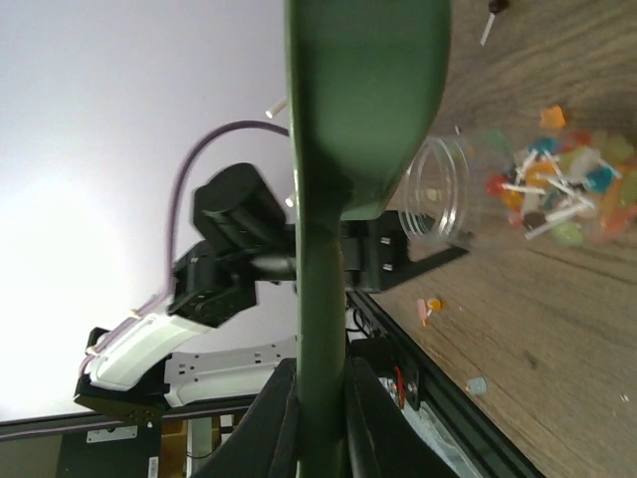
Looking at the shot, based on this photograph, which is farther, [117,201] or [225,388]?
[117,201]

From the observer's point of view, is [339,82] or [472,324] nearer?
[339,82]

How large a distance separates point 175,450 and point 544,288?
1031 millimetres

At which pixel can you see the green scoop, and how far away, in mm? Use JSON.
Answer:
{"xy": [363, 90], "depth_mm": 70}

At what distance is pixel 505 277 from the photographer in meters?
0.35

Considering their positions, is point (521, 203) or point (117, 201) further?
point (117, 201)

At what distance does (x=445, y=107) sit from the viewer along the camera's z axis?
1.431ft

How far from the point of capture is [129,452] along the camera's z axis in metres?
0.98

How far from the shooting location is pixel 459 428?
43.3 cm

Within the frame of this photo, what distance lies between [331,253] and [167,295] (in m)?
0.36

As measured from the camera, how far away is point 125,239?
2.606 ft

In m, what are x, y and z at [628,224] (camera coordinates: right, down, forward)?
(0.185, -0.008, 0.228)

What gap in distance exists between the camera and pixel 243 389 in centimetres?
55.4

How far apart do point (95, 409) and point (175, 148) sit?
493 mm

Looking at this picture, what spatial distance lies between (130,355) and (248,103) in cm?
54.2

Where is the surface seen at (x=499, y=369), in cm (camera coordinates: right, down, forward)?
(17.2, 12.3, 36.2)

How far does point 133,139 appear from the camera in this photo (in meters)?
0.76

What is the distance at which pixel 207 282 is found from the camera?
1.178ft
